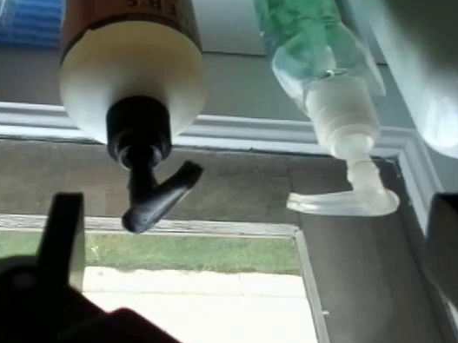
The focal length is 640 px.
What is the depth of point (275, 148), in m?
0.40
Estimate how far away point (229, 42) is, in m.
0.42
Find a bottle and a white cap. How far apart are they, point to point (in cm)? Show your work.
Bottle: pixel (324, 67), depth ≈ 29.0 cm
White cap: pixel (339, 102), depth ≈ 28.2 cm
Difference across the image ≈ 1.7 cm
Depth difference = 29.0 - 28.2 = 0.8 cm
Total distance = sqrt(difference across the image^2 + depth difference^2) = sqrt(1.7^2 + 0.8^2) = 1.9 cm
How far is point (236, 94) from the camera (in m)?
0.40
